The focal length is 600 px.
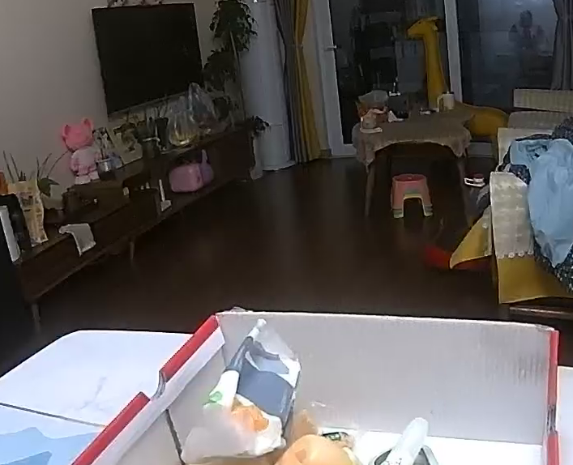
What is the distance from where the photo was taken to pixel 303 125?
5.00 m

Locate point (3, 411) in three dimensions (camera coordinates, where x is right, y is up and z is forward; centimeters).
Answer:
(-32.8, -18.8, 61.6)

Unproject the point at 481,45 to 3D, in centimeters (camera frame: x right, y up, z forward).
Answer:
(147.2, 152.5, 444.9)

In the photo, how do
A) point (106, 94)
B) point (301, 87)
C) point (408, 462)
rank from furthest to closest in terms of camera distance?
point (301, 87)
point (106, 94)
point (408, 462)

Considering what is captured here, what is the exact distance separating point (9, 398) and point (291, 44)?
4.53 meters

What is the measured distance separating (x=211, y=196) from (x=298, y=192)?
649 mm

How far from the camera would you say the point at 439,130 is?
3.48 meters

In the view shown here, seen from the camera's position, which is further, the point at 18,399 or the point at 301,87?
the point at 301,87

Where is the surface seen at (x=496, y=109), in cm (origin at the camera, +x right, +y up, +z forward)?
(154.5, 97.6, 433.0)

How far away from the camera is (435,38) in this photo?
4466 millimetres

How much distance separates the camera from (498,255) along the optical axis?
1865mm

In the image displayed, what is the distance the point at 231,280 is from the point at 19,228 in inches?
41.45

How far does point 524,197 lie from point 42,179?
233.0cm

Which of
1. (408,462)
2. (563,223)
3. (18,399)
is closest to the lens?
(408,462)

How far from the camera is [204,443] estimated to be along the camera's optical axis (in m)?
0.37

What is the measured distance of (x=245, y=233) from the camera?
3467mm

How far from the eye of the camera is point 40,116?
3.09 metres

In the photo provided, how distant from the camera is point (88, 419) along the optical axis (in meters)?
0.58

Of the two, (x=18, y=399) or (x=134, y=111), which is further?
(x=134, y=111)

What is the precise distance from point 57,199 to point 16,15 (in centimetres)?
104.5

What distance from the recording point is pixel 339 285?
8.490ft

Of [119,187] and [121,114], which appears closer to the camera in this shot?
[119,187]

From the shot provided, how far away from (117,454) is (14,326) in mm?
2387
